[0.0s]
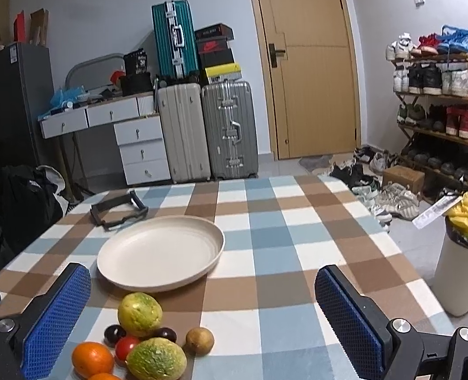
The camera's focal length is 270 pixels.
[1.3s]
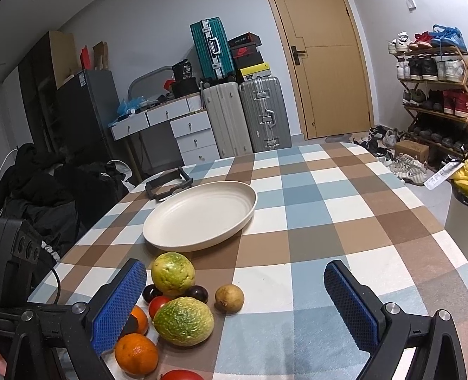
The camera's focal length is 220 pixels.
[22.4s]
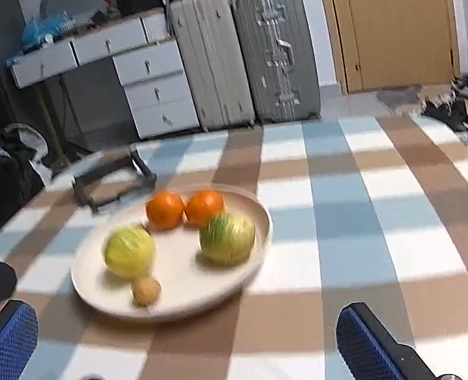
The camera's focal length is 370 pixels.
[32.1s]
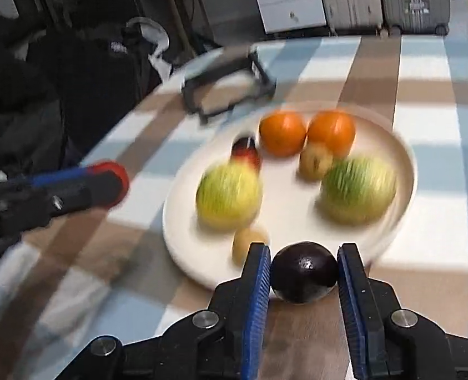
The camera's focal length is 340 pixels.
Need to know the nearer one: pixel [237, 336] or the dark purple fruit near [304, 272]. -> Pixel [237, 336] is in front.
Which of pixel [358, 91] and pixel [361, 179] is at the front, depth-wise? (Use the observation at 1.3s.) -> Pixel [361, 179] is nearer the lens.
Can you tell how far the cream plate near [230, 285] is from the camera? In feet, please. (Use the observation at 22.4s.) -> It's about 1.0 feet away.
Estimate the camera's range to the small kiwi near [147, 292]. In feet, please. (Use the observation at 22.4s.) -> Roughly 1.0 feet from the viewpoint.
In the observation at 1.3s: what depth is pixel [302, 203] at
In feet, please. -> It's 1.2 feet away.
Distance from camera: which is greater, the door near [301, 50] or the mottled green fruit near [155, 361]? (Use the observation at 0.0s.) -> I think the door.
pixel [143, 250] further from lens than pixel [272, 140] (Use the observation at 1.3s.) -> no
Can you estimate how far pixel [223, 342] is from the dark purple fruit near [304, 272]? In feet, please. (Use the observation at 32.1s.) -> Roughly 0.2 feet in a straight line.
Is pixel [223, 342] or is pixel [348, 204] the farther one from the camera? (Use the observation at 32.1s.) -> Pixel [348, 204] is more distant.
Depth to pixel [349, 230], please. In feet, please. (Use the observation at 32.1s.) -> Roughly 0.8 feet from the viewpoint.
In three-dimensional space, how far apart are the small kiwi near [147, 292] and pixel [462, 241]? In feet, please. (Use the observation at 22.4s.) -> roughly 1.0 feet
